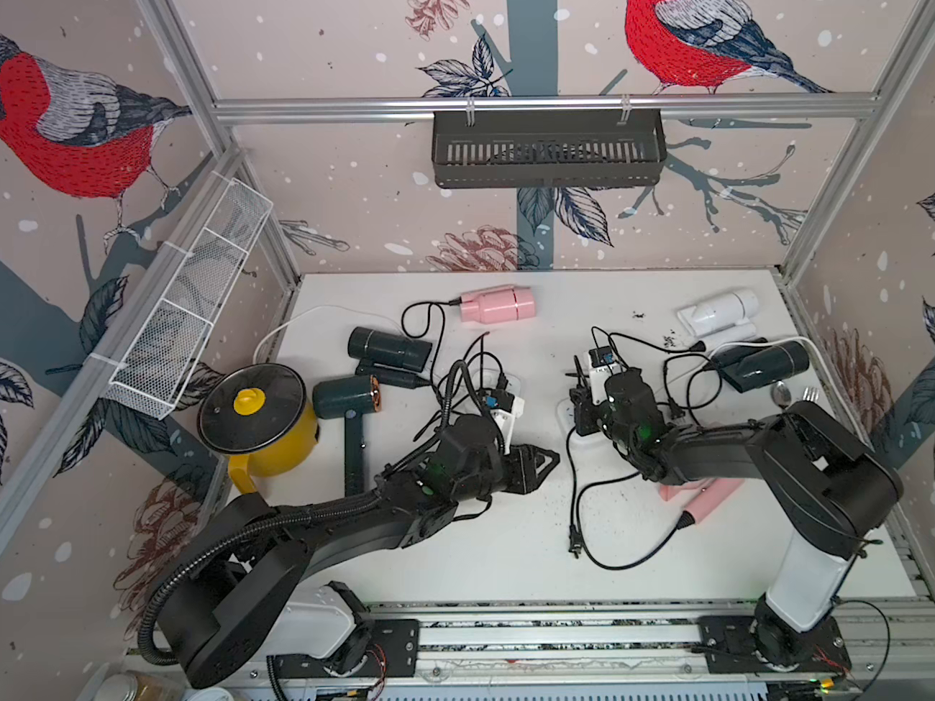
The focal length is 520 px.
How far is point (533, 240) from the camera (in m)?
1.22
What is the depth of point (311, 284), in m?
1.23
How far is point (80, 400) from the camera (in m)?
0.61
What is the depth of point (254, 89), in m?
0.93
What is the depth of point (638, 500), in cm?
89.0
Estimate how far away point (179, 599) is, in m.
0.43
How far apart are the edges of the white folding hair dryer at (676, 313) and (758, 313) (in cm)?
17.2
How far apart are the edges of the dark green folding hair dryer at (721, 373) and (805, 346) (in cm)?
17.7
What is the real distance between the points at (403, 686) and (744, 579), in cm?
52.2
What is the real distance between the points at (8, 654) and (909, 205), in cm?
138.0
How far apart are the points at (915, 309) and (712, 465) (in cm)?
49.0
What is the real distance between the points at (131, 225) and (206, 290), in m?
0.16
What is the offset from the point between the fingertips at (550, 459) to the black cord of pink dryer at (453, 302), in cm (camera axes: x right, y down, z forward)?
-19.1, -25.9, 32.5
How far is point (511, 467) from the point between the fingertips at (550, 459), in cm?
10.6
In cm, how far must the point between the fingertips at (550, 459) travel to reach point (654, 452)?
18.2
